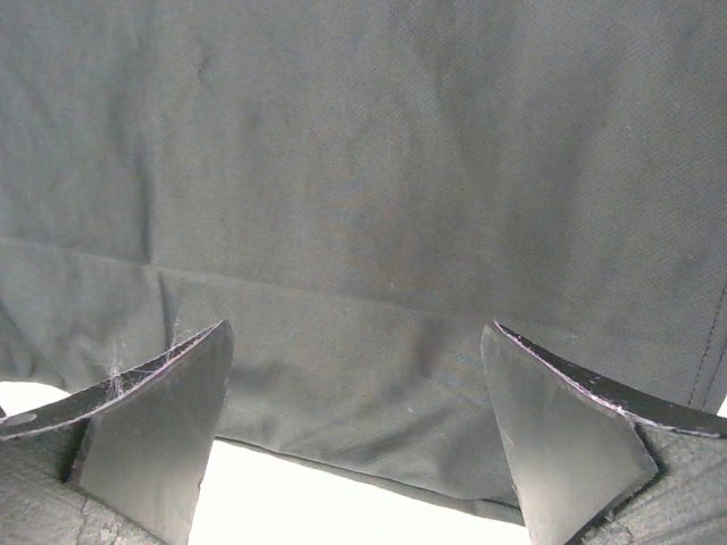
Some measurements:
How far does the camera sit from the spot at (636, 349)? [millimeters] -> 189 mm.
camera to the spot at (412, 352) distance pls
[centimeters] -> 21.3 cm.
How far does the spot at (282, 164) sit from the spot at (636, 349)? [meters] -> 0.177 m.
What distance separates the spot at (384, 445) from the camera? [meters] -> 0.230 m.
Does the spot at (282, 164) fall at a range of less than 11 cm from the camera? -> Nope.
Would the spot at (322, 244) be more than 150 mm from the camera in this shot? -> Yep.
